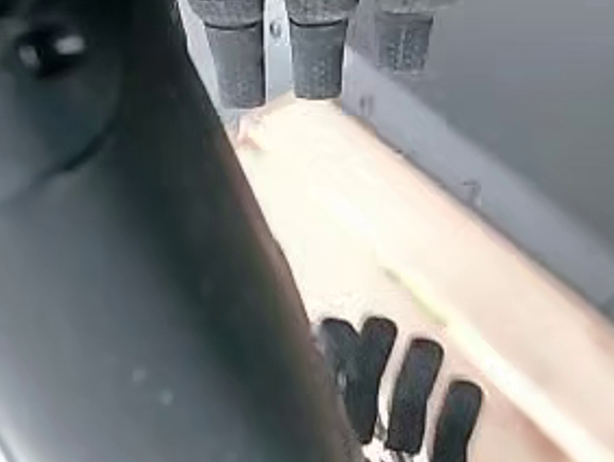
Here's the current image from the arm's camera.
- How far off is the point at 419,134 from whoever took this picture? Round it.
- Roughly 16in
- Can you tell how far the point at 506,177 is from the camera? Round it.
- Roughly 15in
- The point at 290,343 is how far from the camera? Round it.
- Roughly 3in
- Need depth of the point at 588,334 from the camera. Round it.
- Roughly 15in
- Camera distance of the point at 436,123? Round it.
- Roughly 16in
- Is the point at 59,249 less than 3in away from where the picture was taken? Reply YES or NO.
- YES
